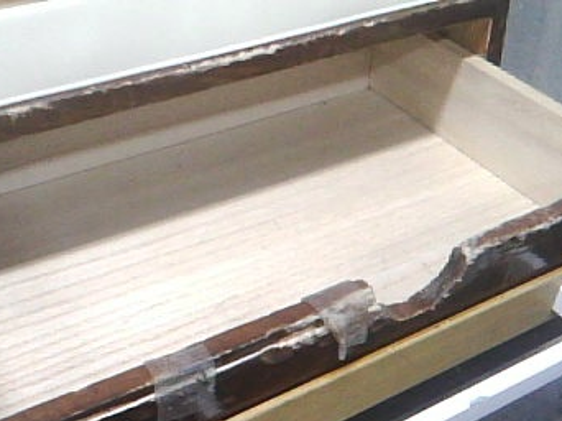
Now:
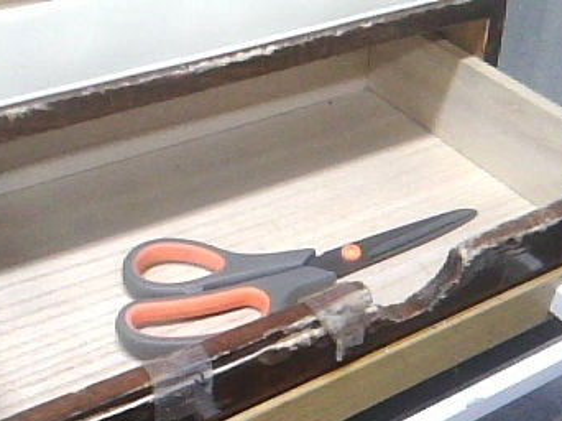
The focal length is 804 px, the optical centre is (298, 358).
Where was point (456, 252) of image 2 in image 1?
[458, 251]
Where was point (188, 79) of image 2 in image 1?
[190, 79]
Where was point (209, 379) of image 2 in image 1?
[211, 378]
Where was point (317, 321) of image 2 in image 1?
[320, 320]
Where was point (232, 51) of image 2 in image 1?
[234, 51]
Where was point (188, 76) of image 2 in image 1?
[190, 75]
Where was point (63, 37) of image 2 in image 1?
[64, 35]
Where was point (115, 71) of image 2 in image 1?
[117, 70]
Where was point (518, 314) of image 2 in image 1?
[520, 313]
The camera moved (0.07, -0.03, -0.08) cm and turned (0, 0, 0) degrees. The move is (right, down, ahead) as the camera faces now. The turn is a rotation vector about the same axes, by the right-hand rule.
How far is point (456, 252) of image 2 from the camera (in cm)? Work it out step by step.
In image 1: (458, 251)
Lens distortion: small
Without the rotation = (458, 251) rotated by (0, 0, 0) degrees = (458, 251)
Disparity in x = 458 − 456 = 2 px, too small to triangulate
Depth by eye ≈ 28.9 cm
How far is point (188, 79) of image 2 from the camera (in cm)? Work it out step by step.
In image 1: (190, 79)
Lens distortion: small
Without the rotation = (190, 79) rotated by (0, 0, 0) degrees = (190, 79)
Disparity in x = 190 − 188 = 2 px, too small to triangulate
Depth by eye ≈ 35.2 cm
